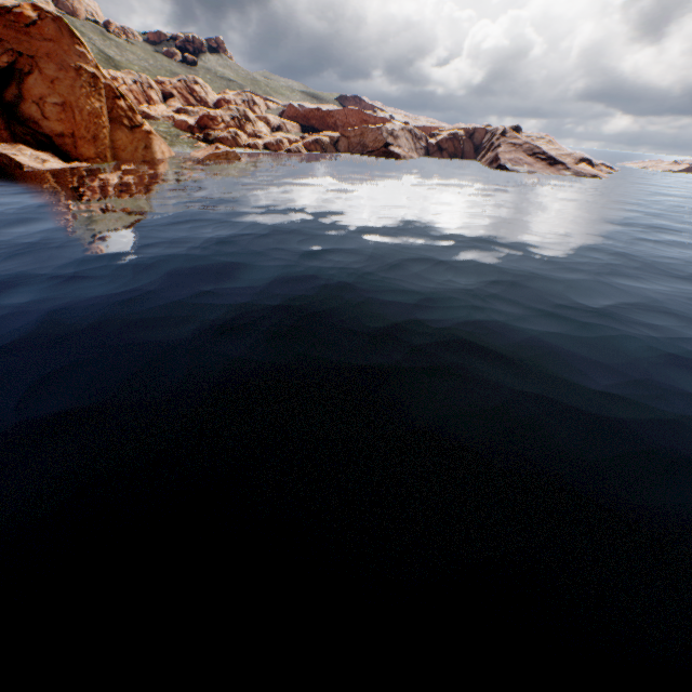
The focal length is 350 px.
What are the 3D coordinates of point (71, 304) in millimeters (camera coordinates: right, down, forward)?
(-13826, -2100, 17453)

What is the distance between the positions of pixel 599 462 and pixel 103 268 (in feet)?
87.9

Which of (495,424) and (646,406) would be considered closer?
(495,424)

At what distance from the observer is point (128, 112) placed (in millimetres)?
58906

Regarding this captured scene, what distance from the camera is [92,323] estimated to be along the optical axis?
16078 millimetres

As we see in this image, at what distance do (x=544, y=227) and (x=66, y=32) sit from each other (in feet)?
238

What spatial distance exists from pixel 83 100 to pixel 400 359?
225 feet

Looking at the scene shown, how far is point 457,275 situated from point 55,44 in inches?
2710

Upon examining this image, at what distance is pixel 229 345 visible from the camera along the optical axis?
15.4 m

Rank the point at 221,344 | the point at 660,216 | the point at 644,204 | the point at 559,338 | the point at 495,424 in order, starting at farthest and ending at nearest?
the point at 644,204
the point at 660,216
the point at 559,338
the point at 221,344
the point at 495,424

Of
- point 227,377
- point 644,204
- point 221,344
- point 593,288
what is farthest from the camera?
point 644,204

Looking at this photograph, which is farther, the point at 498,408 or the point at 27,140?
the point at 27,140

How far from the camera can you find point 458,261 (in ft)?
89.2

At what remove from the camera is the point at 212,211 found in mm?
35094

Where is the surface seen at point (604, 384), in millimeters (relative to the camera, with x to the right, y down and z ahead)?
(11098, 1645, 14828)

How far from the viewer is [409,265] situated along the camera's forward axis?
84.1 ft

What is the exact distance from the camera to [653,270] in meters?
28.5

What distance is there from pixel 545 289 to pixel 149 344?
23949 mm

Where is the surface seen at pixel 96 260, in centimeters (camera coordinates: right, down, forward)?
(-1620, -559, 2248)

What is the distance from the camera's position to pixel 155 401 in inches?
479

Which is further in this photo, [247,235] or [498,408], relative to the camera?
[247,235]

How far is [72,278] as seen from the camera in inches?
788

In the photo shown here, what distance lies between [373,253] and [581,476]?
2071 cm
